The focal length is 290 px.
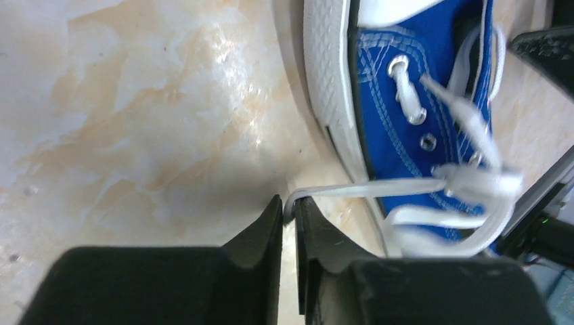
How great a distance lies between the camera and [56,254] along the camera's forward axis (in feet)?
0.35

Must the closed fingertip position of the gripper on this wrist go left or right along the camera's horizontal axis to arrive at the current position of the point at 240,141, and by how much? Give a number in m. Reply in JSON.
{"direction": "left", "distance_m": 0.023}

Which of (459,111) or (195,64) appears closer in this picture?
(195,64)

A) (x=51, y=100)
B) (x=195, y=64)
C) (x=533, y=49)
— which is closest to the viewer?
(x=51, y=100)

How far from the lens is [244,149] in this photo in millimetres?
135

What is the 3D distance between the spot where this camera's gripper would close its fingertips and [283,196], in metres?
0.009

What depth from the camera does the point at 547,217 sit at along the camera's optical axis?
419mm

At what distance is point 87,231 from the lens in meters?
0.11

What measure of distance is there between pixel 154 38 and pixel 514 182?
167mm

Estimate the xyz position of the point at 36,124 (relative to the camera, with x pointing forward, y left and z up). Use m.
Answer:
(0.091, 0.081, 0.012)

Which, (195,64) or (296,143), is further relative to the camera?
(296,143)

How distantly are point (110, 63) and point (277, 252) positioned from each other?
0.295 feet

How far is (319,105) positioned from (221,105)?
0.147 ft

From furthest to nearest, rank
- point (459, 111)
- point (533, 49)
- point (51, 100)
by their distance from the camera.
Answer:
point (533, 49) > point (459, 111) > point (51, 100)

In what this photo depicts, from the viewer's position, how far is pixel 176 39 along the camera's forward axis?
0.347 feet

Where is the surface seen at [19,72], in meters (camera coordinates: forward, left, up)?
(0.086, 0.081, 0.027)

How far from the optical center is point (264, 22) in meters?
0.12

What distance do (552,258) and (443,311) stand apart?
1.696 feet

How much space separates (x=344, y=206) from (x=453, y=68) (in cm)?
9.8

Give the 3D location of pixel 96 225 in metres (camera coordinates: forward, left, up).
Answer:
(0.110, 0.074, -0.024)

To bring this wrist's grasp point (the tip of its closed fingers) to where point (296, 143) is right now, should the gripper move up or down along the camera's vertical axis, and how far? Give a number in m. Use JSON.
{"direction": "up", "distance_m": 0.029}

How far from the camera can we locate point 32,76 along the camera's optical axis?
3.44 inches

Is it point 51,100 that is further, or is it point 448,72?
point 448,72

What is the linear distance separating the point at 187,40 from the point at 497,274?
11.3 cm

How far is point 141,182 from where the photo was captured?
4.50 inches

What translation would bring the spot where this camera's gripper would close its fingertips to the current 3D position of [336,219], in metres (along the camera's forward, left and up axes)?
(0.038, -0.028, -0.017)

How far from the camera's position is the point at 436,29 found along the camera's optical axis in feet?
0.41
